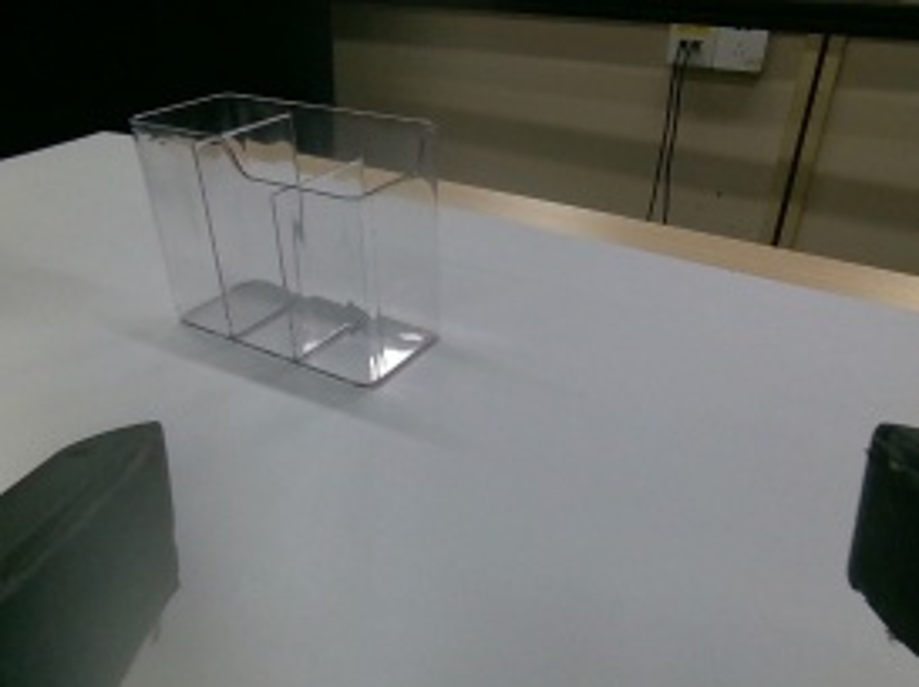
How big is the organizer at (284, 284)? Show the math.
True size ≈ 12.1 cm
Edges: (284, 102), (284, 358)
Size in pixels = 358 − 102 = 256 px
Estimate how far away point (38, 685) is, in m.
0.07
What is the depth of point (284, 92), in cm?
137.3
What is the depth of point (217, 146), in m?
0.29
